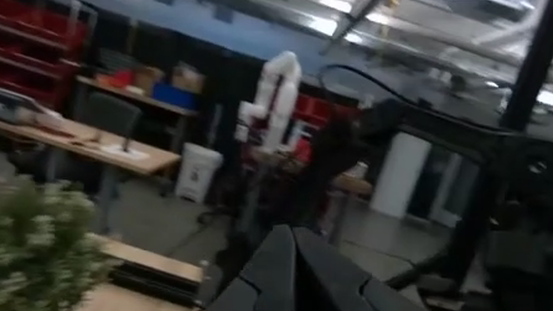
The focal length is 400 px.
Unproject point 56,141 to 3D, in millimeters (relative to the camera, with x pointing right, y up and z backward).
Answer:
(-1231, 77, -2182)

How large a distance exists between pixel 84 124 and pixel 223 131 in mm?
2472

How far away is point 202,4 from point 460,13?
3.05 m

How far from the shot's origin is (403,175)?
5.59 metres

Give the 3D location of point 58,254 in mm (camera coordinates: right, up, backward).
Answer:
(-239, -109, -421)

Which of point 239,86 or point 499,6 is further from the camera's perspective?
point 239,86

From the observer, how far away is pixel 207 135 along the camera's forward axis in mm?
5382

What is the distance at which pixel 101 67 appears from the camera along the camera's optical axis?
5205mm

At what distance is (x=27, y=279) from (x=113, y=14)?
5483 mm

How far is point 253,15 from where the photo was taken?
530.1 centimetres

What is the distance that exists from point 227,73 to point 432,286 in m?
5.16

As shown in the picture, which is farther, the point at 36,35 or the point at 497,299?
the point at 36,35

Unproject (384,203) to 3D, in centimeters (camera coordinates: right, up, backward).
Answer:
(149.8, -67.8, -563.2)

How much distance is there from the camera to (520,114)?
640 mm

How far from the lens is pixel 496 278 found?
1.216 feet

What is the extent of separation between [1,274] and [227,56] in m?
5.18

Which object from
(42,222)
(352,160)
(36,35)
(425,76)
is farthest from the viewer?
(425,76)

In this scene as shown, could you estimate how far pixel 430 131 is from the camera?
1.655 ft

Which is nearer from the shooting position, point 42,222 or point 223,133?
point 42,222

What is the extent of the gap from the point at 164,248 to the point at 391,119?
10.326 feet

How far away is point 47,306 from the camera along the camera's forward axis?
0.40m

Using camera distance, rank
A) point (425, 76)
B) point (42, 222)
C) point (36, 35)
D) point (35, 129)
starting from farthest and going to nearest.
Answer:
point (425, 76)
point (36, 35)
point (35, 129)
point (42, 222)

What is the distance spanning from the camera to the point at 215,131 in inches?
211.99
